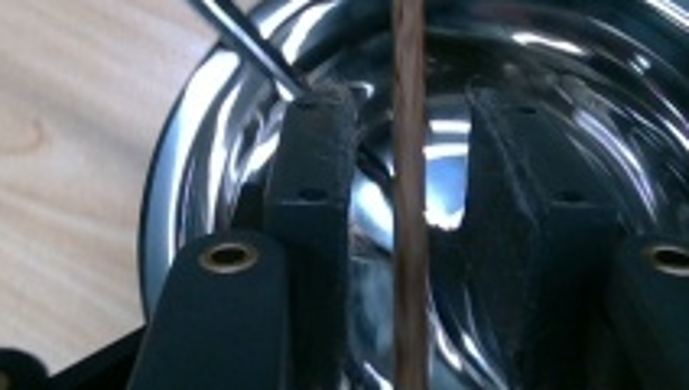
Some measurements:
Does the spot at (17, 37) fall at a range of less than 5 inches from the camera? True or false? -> false
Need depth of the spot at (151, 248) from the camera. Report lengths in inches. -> ~5.0 inches
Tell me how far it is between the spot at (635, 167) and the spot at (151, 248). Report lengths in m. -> ~0.111 meters
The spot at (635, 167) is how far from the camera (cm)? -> ~16.6 centimeters
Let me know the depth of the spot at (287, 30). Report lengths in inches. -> ~6.1 inches
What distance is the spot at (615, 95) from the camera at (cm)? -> ~16.5 centimeters
